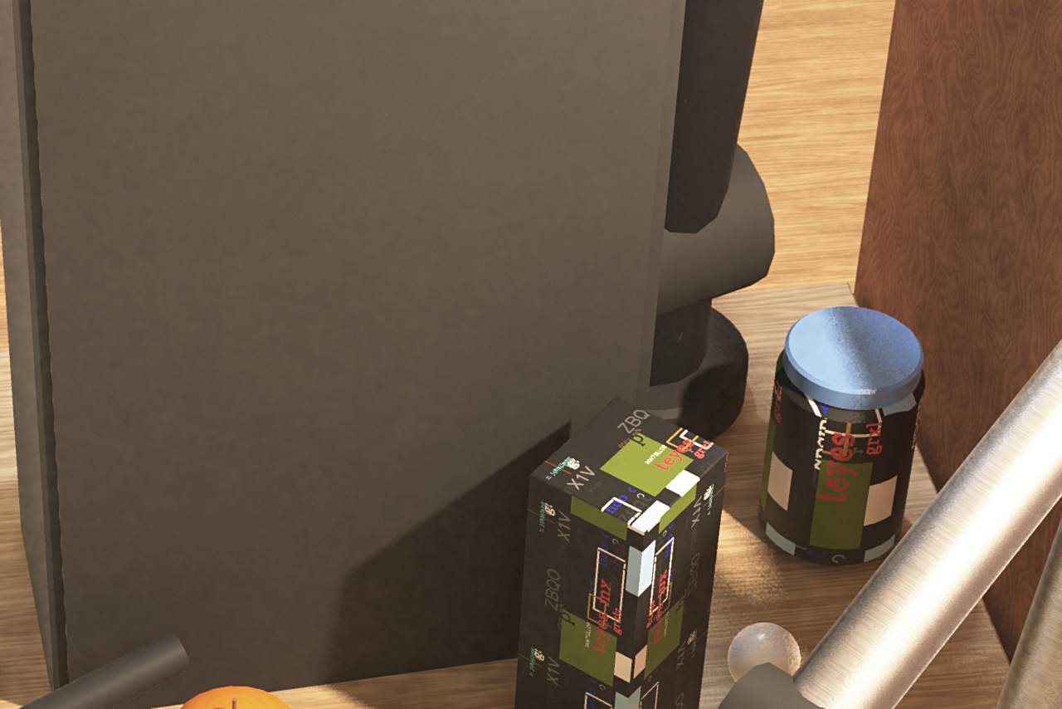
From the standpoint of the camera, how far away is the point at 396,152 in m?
1.55

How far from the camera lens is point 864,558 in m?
1.85

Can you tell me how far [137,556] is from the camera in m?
1.67

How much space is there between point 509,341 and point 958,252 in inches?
13.56

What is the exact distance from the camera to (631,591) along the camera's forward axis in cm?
160.5

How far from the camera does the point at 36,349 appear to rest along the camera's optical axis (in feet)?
5.17

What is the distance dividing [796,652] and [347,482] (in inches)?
10.65

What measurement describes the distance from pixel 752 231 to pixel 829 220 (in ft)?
5.10

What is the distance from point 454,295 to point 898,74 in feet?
1.47

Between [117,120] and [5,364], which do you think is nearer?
[117,120]

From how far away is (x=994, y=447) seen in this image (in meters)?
1.38

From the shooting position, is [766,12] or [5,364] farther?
[766,12]

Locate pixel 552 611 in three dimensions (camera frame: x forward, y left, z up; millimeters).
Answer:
(1649, -11, -131)

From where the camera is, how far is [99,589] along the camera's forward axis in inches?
66.14

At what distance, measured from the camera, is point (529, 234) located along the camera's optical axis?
160.0cm

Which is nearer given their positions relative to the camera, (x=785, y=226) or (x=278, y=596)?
(x=278, y=596)

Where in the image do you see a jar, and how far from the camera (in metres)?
(841, 436), 1.790 metres

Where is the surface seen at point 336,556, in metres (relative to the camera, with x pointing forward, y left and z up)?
(1.706, 0.103, -0.106)
